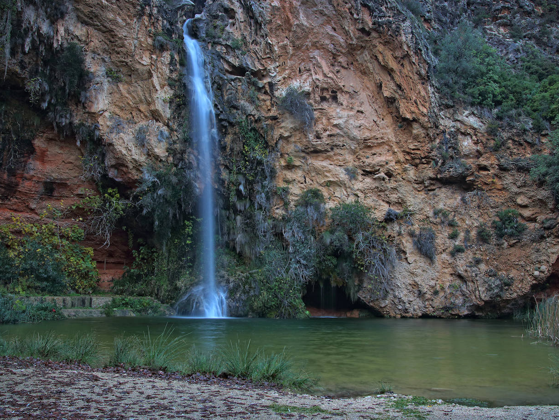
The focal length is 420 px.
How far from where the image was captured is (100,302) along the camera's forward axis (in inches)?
597

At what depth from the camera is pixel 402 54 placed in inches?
743

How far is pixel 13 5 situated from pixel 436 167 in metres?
17.6

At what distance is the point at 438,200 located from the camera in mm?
18334

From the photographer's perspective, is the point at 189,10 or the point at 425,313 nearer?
the point at 425,313

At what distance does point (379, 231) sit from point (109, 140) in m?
11.6

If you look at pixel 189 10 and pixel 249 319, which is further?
pixel 189 10

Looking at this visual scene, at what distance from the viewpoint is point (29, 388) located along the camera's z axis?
4.43 m

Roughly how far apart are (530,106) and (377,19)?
8.01m

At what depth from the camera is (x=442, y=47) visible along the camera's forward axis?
2140 centimetres

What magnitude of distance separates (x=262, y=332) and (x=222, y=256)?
668 cm

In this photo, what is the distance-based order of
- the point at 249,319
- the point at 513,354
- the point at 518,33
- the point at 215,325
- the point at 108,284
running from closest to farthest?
the point at 513,354 < the point at 215,325 < the point at 249,319 < the point at 108,284 < the point at 518,33

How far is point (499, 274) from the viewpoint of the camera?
16706 mm

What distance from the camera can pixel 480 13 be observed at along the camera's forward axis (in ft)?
84.0

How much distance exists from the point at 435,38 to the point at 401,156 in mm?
8155

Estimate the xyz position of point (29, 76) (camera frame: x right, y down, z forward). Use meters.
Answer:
(-9.41, -5.02, 15.96)

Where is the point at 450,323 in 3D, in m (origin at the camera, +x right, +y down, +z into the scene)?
(6.04, 4.00, 14.77)

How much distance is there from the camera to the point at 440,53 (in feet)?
70.7

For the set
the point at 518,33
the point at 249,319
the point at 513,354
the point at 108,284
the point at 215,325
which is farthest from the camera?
the point at 518,33

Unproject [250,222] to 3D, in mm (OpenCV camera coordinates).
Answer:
(-1226, 536, 17920)

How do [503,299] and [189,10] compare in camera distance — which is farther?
[189,10]

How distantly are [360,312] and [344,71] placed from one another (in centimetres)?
1122

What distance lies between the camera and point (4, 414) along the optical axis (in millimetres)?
3528
